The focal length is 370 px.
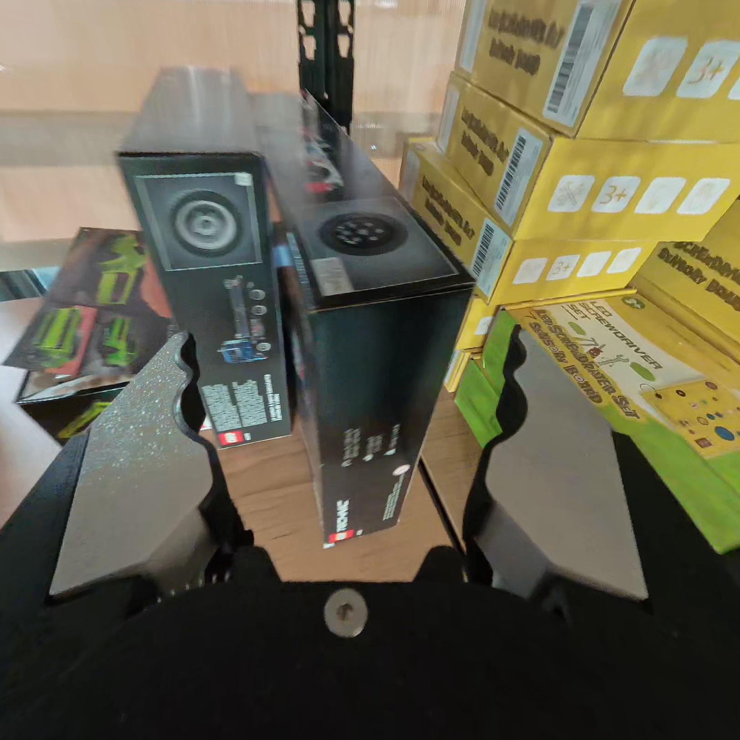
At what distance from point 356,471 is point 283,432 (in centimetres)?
17.6

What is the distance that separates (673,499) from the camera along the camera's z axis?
2.89 inches

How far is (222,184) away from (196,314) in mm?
95

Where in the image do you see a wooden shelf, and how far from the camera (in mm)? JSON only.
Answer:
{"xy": [282, 479], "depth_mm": 365}

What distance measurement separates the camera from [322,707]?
0.043m

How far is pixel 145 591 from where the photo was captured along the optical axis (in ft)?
0.188

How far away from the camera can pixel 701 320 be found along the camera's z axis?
0.357 m

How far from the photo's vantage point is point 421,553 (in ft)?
1.088

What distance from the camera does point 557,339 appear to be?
324 millimetres

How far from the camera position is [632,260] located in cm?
35.3

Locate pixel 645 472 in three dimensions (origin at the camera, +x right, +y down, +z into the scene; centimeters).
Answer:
(5.5, 2.1, 7.8)

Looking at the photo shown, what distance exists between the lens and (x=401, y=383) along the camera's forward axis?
0.606ft

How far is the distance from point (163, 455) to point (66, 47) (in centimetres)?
59.6

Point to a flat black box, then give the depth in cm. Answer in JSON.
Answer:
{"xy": [77, 322], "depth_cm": 33.6}

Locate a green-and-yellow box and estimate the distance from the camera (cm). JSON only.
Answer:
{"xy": [673, 394], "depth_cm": 29.0}

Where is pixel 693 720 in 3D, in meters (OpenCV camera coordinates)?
(0.038, 0.042, 0.048)

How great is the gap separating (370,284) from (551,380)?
0.076 metres

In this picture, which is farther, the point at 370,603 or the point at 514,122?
the point at 514,122

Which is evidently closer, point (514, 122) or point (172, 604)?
point (172, 604)

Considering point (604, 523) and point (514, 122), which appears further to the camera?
point (514, 122)
